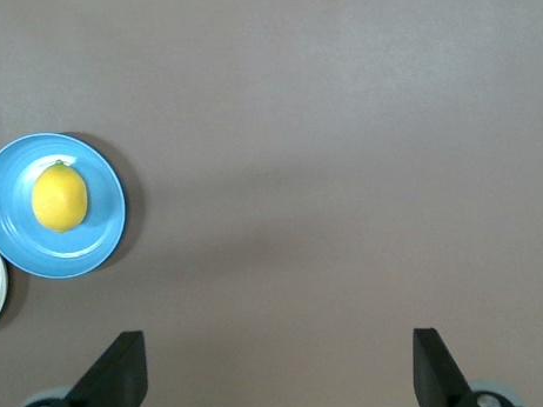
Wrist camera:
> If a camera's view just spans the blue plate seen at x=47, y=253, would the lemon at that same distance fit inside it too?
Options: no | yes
yes
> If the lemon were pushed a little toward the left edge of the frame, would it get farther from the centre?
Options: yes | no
yes
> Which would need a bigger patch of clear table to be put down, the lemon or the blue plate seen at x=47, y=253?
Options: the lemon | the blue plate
the blue plate
